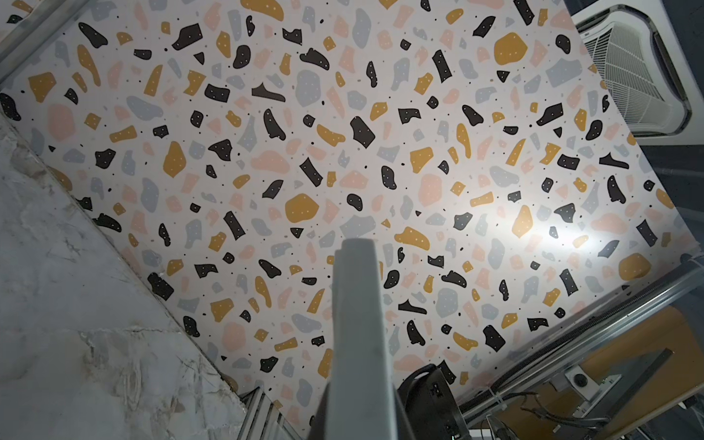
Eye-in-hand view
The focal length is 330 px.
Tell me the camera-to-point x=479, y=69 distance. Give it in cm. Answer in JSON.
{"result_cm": 63.2}
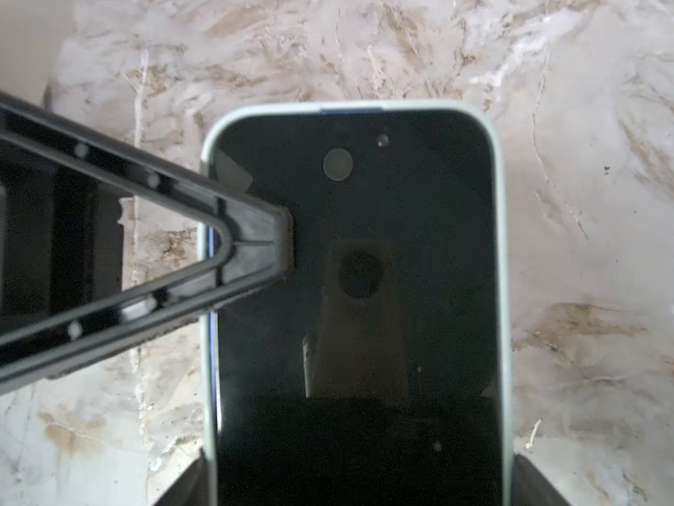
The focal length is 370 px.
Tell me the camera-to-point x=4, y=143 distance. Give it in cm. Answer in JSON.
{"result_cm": 8.5}
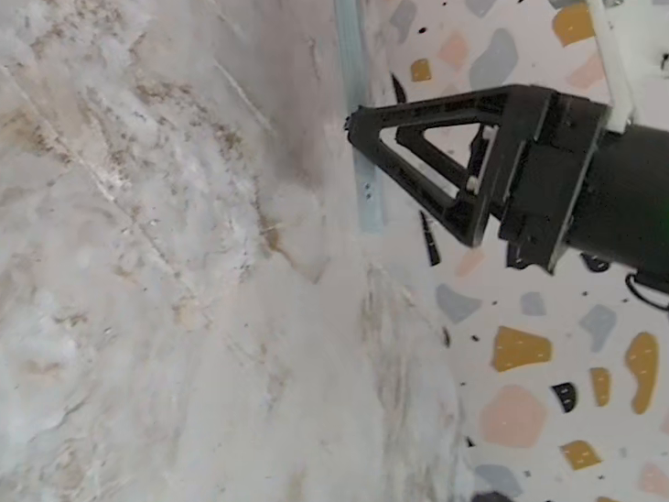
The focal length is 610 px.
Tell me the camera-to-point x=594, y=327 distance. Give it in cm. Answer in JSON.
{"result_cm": 64.9}
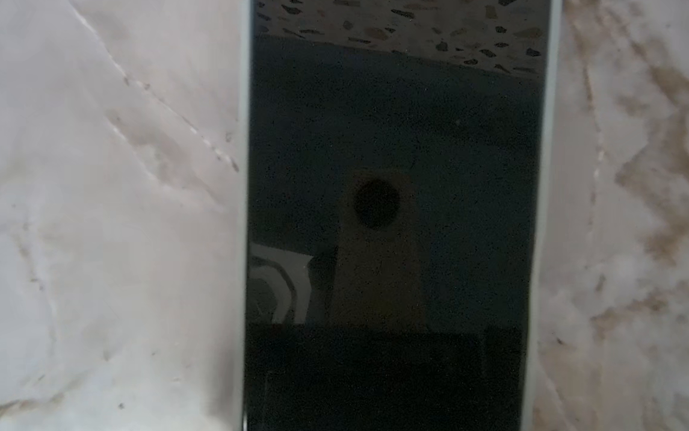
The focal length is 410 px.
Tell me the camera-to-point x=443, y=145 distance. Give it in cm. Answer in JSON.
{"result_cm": 9.9}
